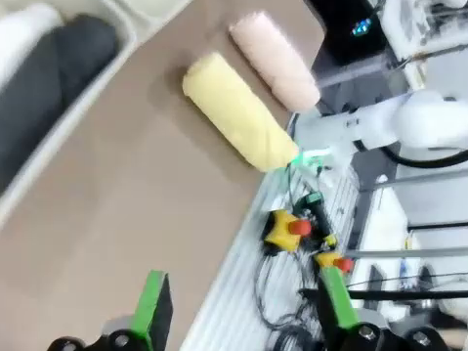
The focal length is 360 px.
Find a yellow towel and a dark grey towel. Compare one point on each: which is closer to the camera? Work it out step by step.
Yellow towel: at (213, 84), depth ≈ 49.7 cm
Dark grey towel: at (67, 58), depth ≈ 29.3 cm
Depths: 29.3 < 49.7
Closer to the camera: dark grey towel
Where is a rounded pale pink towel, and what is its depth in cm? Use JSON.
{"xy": [272, 55], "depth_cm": 60.7}
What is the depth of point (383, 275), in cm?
114.5
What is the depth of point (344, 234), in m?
1.08
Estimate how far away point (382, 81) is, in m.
3.27
